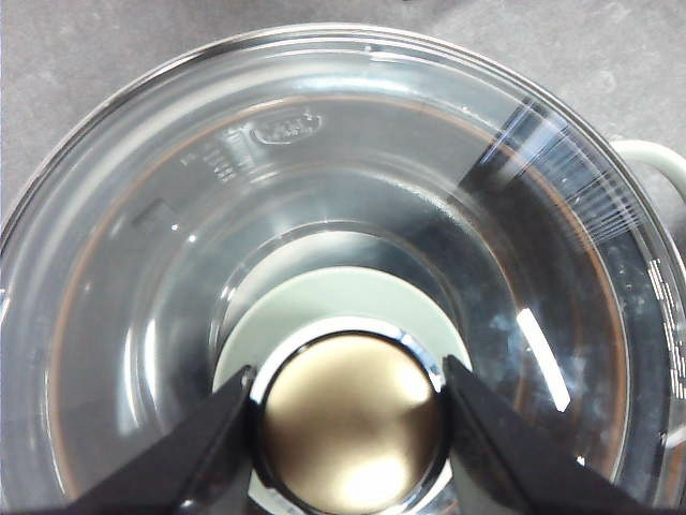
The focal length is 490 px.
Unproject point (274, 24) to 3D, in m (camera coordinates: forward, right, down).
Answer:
(0.313, -0.052, -0.149)

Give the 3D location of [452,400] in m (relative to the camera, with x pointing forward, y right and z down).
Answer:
(0.107, 0.021, 0.032)

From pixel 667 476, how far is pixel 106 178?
0.219 m

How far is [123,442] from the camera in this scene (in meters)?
0.198

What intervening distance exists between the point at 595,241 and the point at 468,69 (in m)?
0.081

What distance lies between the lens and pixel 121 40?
1.005ft

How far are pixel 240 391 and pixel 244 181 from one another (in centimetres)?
13.2

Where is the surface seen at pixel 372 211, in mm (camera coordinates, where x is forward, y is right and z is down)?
(274, 9, -25)

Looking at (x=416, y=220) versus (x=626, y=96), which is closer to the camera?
(x=416, y=220)

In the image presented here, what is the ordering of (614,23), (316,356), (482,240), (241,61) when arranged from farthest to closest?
(614,23) > (482,240) > (241,61) > (316,356)

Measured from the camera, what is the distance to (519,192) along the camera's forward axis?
7.95 inches

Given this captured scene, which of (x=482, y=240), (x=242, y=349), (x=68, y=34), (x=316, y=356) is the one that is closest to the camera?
(x=316, y=356)

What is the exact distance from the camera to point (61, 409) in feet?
0.566

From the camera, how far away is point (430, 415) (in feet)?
0.349

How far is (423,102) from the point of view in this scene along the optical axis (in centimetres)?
18.3

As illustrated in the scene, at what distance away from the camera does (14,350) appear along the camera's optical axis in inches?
6.33

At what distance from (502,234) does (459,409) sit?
0.494 feet

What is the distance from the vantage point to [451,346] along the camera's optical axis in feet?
0.479

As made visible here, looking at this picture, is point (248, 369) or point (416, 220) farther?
point (416, 220)

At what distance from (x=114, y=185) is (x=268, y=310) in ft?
0.247

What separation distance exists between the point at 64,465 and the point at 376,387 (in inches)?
5.15

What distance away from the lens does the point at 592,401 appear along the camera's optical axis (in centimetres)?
19.8

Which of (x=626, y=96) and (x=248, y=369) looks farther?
(x=626, y=96)
